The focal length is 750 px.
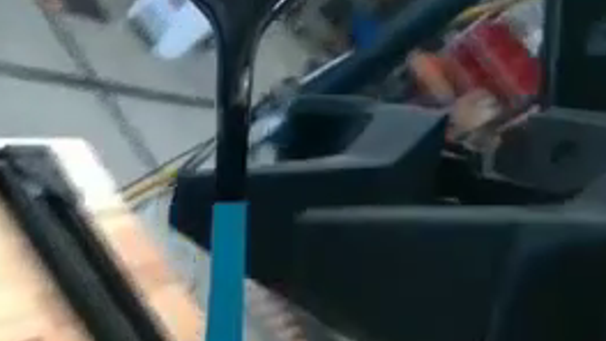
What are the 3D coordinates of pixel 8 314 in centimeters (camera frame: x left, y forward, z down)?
(21.0, 50.2, 10.2)

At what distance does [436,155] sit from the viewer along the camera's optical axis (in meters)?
0.187

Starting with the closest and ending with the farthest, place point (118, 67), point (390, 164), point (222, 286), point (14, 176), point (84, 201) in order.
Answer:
point (222, 286) < point (390, 164) < point (14, 176) < point (84, 201) < point (118, 67)

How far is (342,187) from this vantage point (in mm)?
162

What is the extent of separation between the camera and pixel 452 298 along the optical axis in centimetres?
11.9

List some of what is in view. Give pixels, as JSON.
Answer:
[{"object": "teal-handled fork", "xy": [226, 111]}]

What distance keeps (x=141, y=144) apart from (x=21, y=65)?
0.622 m

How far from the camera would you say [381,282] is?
0.380 feet

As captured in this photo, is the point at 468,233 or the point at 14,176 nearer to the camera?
the point at 468,233

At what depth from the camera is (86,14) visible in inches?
142.54

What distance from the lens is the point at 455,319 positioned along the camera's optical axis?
0.393ft

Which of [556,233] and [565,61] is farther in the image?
[565,61]

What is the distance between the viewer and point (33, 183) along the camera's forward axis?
2.000ft

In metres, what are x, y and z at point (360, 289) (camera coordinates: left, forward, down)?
(-0.008, 0.115, 0.018)

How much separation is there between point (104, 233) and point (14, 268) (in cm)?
12.8

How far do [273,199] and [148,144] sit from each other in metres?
3.116

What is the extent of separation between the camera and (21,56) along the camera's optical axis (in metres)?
2.786

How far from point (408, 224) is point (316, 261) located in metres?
0.015
